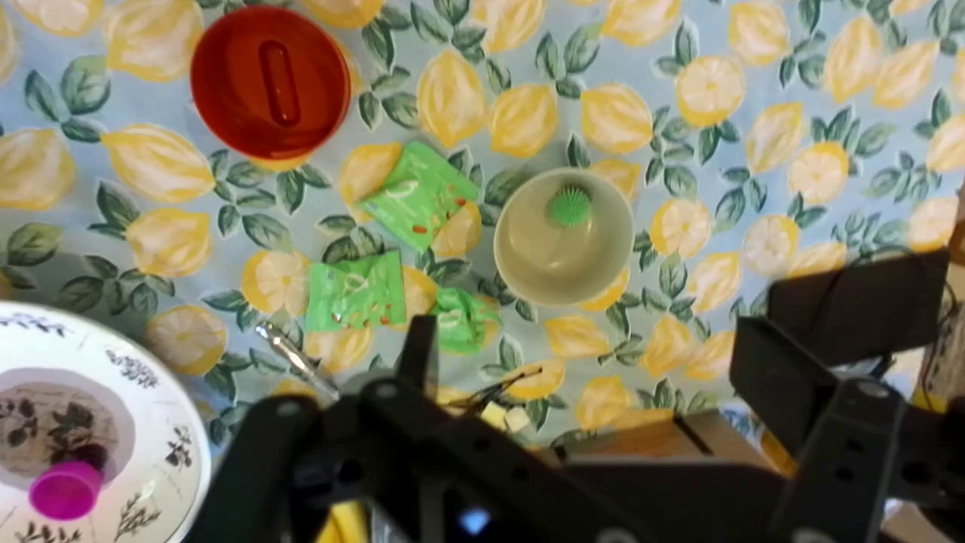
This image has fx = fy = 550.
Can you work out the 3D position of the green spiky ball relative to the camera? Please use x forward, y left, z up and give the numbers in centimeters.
(56.6, -8.9, 7.3)
